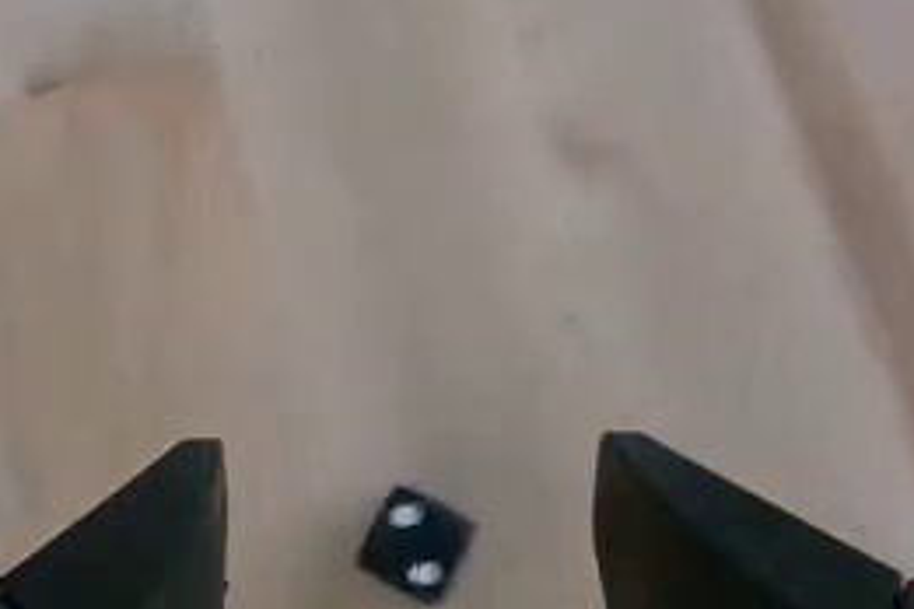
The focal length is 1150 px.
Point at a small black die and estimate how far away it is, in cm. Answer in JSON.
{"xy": [421, 530], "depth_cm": 17.5}
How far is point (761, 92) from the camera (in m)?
0.190
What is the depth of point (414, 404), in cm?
18.2
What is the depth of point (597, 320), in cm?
18.3
